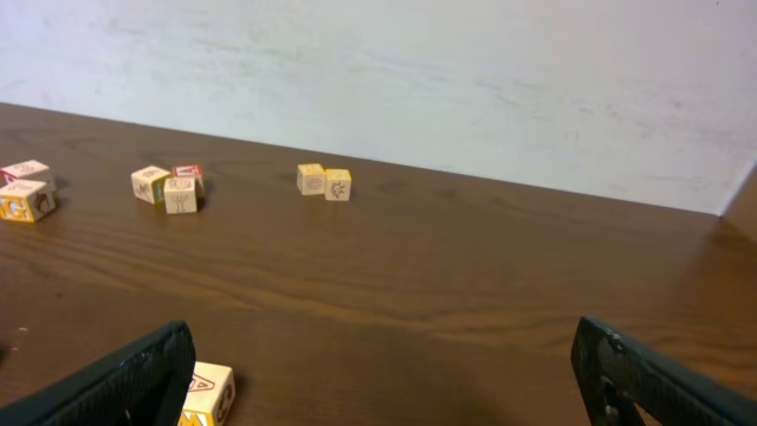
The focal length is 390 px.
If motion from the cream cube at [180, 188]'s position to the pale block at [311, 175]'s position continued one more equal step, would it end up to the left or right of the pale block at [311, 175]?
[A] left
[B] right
[B]
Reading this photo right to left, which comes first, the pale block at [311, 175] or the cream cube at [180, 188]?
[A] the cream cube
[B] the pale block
[B]
